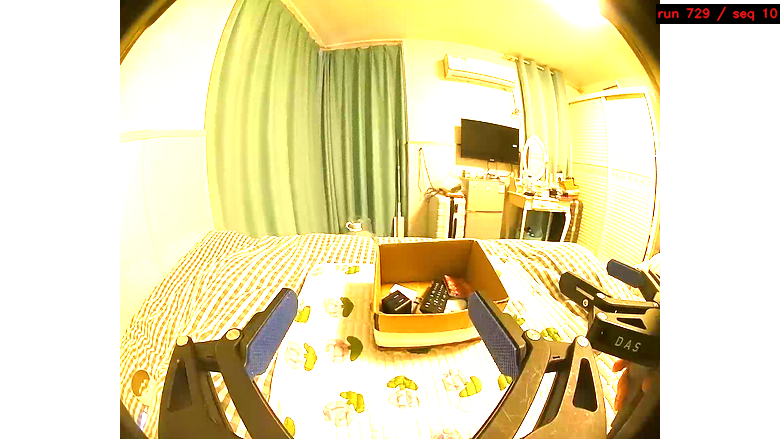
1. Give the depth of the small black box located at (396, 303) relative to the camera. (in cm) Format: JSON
{"answer_cm": 34.0}
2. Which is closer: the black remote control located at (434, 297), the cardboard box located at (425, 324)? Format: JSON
{"answer": "cardboard box"}
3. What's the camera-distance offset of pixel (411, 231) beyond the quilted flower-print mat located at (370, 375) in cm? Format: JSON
{"answer_cm": 205.7}
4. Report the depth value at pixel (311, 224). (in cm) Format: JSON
{"answer_cm": 189.4}
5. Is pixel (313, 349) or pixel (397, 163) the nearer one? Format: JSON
{"answer": "pixel (313, 349)"}
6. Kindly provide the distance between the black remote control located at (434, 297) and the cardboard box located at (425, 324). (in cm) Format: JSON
{"answer_cm": 9.3}
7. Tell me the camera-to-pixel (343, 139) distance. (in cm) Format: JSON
{"answer_cm": 211.3}
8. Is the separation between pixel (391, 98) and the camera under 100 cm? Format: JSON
{"answer": false}
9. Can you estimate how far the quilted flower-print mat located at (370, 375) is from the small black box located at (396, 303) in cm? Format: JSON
{"answer_cm": 13.2}
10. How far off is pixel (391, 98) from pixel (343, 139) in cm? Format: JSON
{"answer_cm": 70.4}
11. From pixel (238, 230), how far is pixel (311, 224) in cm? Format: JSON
{"answer_cm": 94.4}
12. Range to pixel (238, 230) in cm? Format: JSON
{"answer_cm": 96.2}
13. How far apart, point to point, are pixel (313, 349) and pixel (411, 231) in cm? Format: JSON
{"answer_cm": 210.4}
